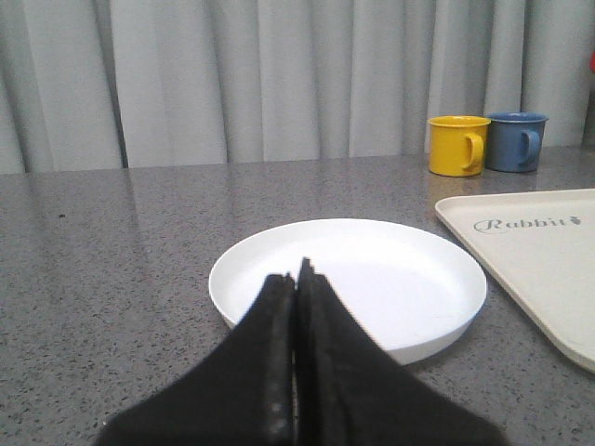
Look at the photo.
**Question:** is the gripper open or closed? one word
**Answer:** Closed

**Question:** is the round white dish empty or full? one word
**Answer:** Empty

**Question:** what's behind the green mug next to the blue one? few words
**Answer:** That mug's yellow; grey curtain behind

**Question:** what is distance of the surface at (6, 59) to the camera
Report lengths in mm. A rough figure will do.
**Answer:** About 658mm.

